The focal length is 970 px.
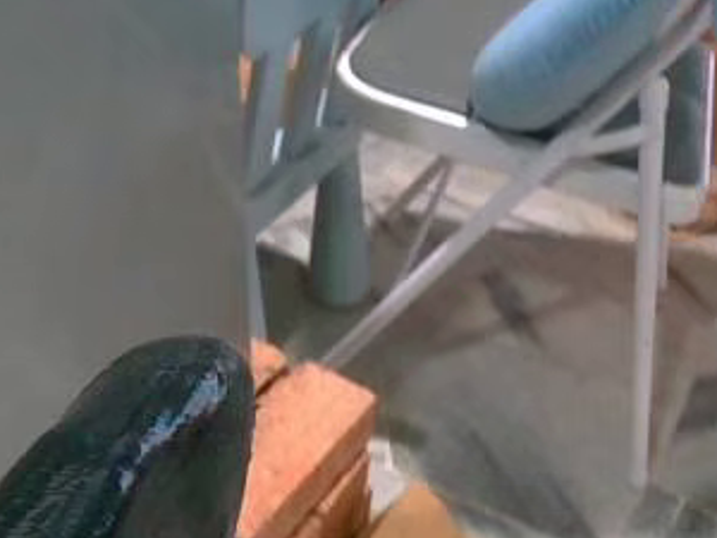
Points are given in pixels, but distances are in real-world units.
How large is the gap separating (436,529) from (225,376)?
0.95 meters

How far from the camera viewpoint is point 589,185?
3.085 feet

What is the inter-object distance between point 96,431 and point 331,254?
1230mm

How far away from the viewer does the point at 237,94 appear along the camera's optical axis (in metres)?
0.75

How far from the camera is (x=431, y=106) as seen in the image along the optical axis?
96.3cm

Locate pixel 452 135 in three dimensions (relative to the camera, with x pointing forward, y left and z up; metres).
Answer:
(0.951, -0.094, 0.131)

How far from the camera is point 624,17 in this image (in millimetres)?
794

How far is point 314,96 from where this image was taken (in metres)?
1.05

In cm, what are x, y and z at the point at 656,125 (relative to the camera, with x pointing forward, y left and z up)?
(86.7, -27.3, 13.3)

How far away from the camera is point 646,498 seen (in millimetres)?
1113

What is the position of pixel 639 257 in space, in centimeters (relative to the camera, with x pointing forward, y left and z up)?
(94.2, -28.2, 1.3)

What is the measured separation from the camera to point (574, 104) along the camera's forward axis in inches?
34.18

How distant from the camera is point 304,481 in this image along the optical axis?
876 millimetres

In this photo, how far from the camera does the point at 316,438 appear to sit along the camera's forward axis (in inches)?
35.66
